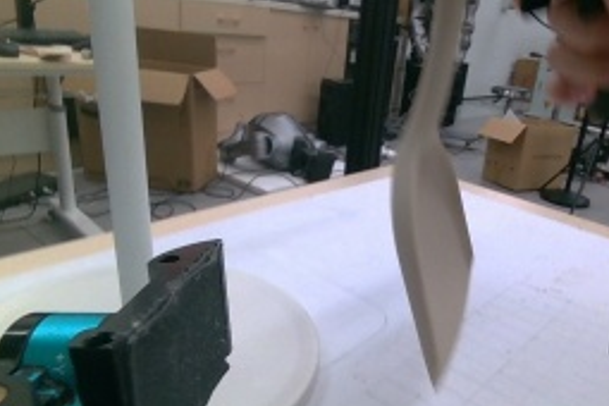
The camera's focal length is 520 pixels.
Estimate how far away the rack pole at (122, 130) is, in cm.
23.4
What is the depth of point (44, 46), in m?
1.427
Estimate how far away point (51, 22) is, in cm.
194.6
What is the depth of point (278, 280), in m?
0.415
